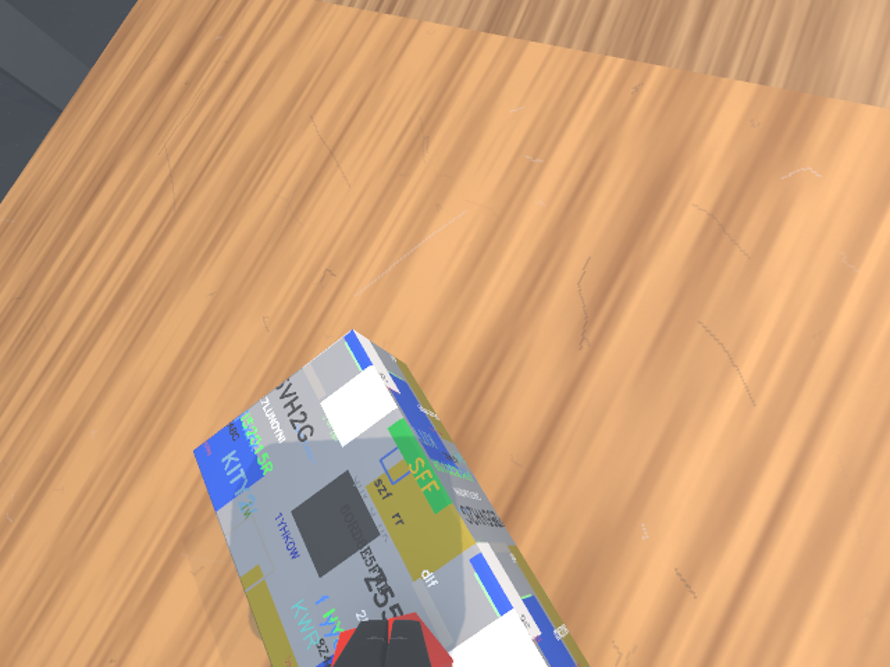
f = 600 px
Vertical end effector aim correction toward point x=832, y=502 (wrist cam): up
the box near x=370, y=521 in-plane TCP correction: 7 mm to the left and 7 mm up
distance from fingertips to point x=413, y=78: 175 mm
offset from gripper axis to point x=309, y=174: 40 mm to the left and 95 mm up
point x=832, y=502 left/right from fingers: 90 mm to the right
